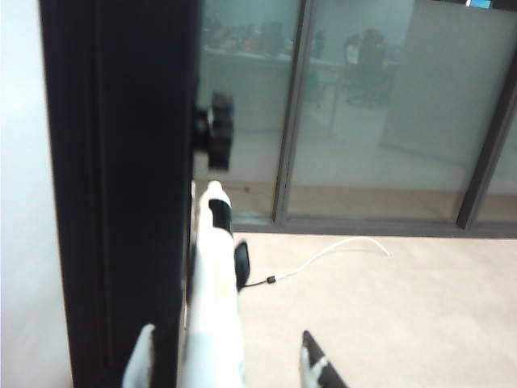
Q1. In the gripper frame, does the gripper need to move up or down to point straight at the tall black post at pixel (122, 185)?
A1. up

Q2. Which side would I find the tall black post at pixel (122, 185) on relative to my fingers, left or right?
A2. left

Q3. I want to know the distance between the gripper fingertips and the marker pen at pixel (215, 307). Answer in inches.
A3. around 0.3 inches

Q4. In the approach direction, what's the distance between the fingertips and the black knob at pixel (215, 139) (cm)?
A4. around 2.3 centimeters

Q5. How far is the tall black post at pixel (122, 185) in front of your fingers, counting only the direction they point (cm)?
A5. around 1.1 centimeters

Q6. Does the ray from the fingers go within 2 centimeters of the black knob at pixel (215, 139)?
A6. no

